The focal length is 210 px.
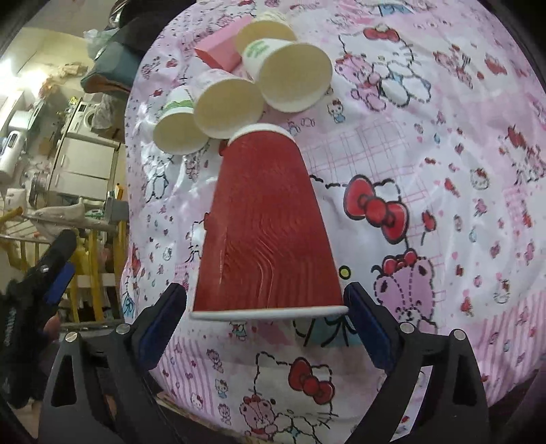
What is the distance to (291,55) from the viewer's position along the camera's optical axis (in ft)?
0.41

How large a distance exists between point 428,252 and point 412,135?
0.09 metres

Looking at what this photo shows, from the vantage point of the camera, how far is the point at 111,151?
201.5 cm

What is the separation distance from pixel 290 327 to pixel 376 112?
0.19 metres

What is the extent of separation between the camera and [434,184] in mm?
111

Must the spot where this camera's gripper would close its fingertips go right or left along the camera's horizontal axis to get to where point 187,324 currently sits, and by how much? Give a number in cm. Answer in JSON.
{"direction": "left", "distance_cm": 8.3}

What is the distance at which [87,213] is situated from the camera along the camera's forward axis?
1.66 meters

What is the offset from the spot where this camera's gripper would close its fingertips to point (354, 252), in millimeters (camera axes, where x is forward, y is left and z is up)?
(5, -61, 19)

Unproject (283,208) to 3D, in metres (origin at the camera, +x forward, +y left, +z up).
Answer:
(0.102, -0.009, 0.009)

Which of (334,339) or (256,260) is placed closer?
(256,260)

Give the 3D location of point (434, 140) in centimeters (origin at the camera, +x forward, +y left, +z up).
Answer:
(11.4, -13.4, 6.8)

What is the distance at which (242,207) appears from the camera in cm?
10.5

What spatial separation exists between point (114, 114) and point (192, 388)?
90.5 cm

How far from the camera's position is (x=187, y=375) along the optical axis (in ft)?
0.62

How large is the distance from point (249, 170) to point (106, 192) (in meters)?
2.62

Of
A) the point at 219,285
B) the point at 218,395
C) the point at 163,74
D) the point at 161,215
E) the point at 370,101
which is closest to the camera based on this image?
the point at 219,285

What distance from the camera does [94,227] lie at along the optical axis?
1.14 meters

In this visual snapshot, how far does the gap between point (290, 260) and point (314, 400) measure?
0.452 feet

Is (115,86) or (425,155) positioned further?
(115,86)

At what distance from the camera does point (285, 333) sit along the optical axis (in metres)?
0.15

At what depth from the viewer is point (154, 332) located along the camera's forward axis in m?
0.07

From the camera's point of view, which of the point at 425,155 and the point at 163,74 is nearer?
the point at 425,155

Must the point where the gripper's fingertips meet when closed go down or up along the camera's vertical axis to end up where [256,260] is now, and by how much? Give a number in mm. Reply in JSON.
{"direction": "up", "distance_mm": 23}

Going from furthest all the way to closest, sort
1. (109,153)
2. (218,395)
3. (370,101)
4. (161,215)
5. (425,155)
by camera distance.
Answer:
(109,153) > (161,215) > (218,395) > (370,101) > (425,155)

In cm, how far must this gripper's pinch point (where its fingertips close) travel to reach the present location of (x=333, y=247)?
5.5

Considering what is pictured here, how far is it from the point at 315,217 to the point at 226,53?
10.28 inches

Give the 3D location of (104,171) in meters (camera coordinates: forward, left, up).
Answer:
(1.931, 1.920, 0.671)
